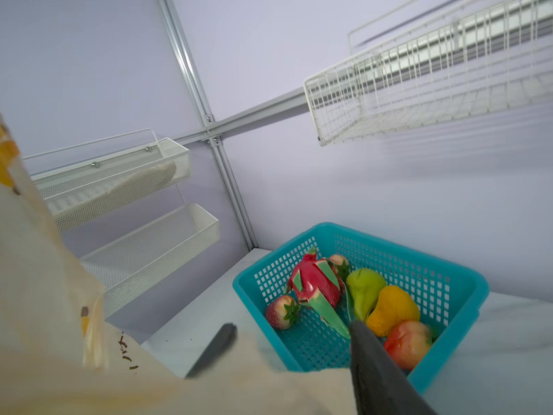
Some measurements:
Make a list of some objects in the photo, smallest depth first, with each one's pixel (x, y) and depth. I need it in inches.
1. red peach: [408, 343]; 12.3 in
2. teal plastic basket: [449, 296]; 13.4 in
3. yellow mango: [394, 306]; 14.2 in
4. green pear: [365, 285]; 16.3 in
5. red dragon fruit: [315, 286]; 16.8 in
6. strawberry: [281, 313]; 17.1 in
7. strawberry: [340, 265]; 19.3 in
8. white wire basket: [115, 172]; 21.0 in
9. white wire basket: [129, 265]; 21.3 in

